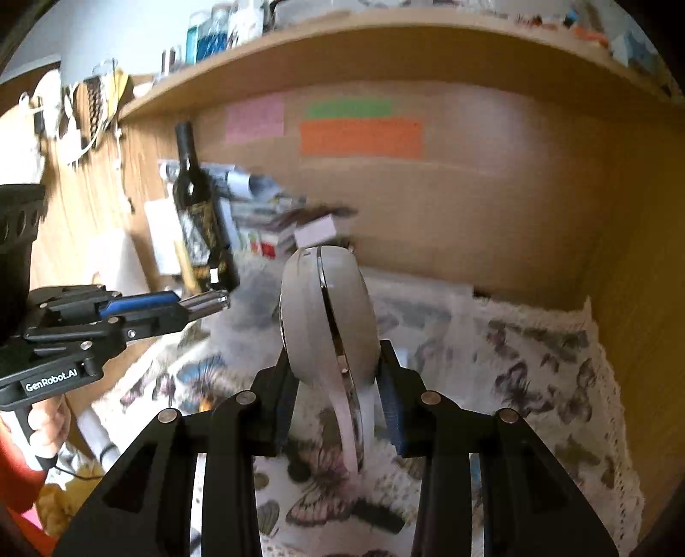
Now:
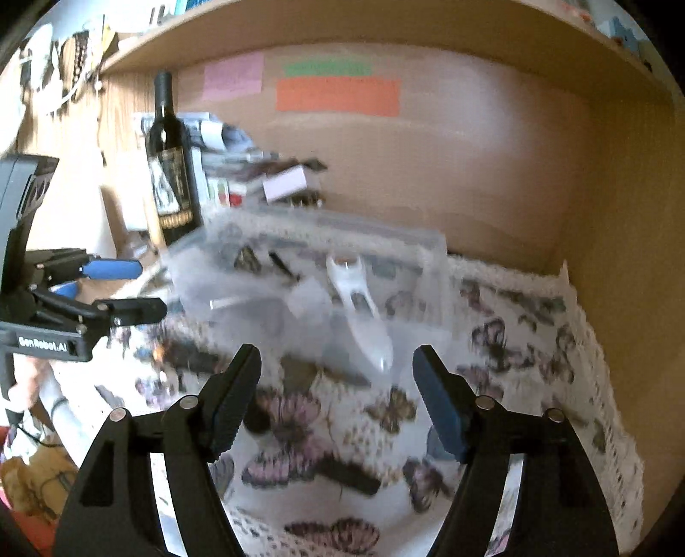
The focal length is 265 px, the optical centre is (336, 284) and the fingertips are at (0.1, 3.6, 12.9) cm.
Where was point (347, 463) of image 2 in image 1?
[377, 505]
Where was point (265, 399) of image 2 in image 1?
[306, 451]
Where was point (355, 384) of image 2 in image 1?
[386, 436]
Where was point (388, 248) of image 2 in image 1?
[418, 295]
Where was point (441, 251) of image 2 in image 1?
[468, 296]
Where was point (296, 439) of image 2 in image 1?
[333, 485]
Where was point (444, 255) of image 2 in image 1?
[471, 299]
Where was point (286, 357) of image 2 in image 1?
[324, 412]
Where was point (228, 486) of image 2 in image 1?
[274, 526]
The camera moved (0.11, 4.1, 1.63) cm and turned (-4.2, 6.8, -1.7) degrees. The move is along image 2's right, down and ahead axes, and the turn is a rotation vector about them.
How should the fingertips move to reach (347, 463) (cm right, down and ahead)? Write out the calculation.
Match in image 1: (377, 505)
Lens distortion: too large to triangulate
Depth ≈ 15.0 cm
Right of the camera ≈ 0.8 cm
Down from the camera ≈ 12.2 cm
From the fingertips = (right, down, depth) - fingertips = (0.8, 12.2, 15.0) - (0.1, 3.6, 12.9) = (0.7, 8.6, 2.1) cm
Between the fingers? no
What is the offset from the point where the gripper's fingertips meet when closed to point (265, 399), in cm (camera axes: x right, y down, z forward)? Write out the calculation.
Match in image 1: (306, 451)
Lens distortion: too large to triangulate
Depth ≈ 18.7 cm
Right of the camera ≈ -5.5 cm
Down from the camera ≈ 8.9 cm
From the fingertips = (right, down, depth) - fingertips = (-5.5, 8.9, 18.7) - (0.1, 3.6, 12.9) = (-5.6, 5.3, 5.8) cm
Between the fingers? no
